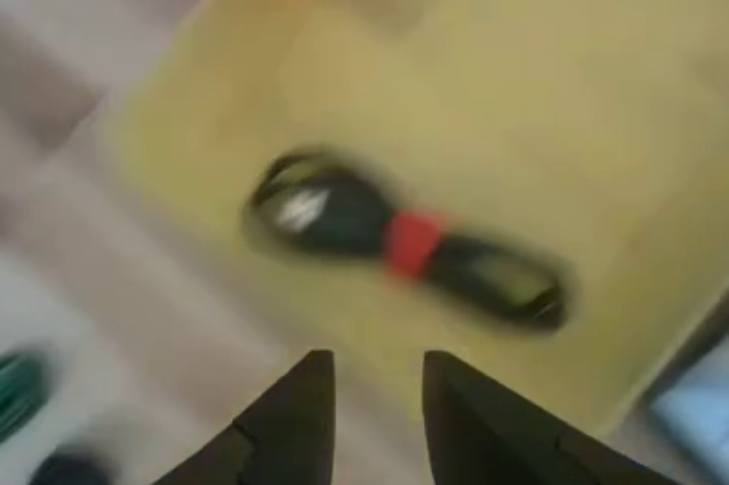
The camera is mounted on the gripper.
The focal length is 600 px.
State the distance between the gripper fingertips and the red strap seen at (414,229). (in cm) 12.2 centimeters
